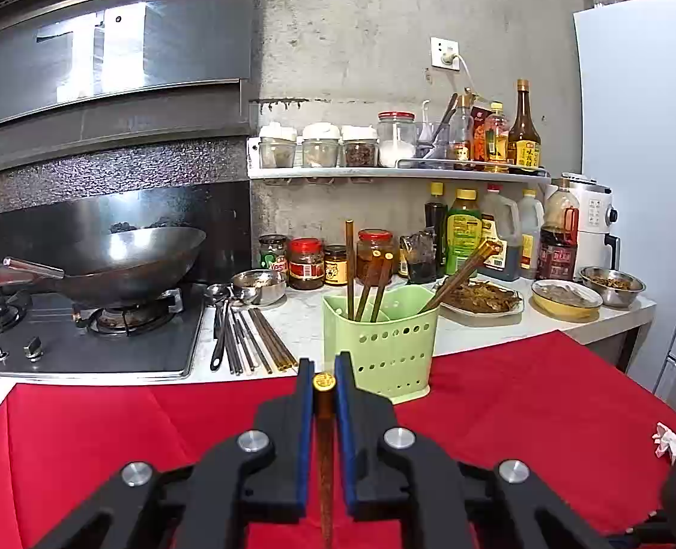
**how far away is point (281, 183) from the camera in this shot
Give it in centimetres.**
87.3 cm

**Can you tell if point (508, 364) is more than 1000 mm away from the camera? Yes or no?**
no

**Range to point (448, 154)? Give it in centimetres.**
85.5 cm

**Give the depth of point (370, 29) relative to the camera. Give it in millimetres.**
797 mm

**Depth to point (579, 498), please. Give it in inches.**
10.8 in

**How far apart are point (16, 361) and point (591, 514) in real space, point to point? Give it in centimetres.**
87.6 cm

